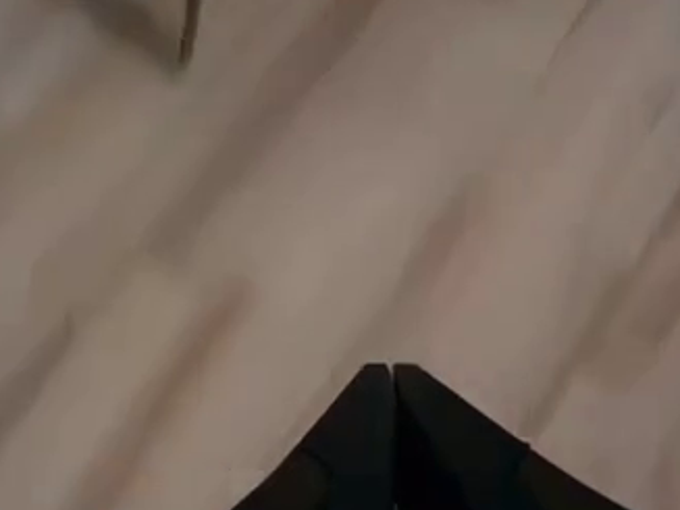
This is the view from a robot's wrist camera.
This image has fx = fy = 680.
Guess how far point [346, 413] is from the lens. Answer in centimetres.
The estimated depth of point [346, 413] from the camera is 8.5 cm.
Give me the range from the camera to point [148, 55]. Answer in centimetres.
Seen from the camera, point [148, 55] lies at a depth of 38.9 cm.
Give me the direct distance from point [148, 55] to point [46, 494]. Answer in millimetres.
Measured in 3D, the distance from point [148, 55] to point [46, 494] is 251 mm.
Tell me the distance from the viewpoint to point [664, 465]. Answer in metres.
The camera is separated from point [664, 465] by 0.468 m.
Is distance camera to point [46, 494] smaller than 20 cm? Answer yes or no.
no
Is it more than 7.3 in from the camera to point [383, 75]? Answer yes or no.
yes
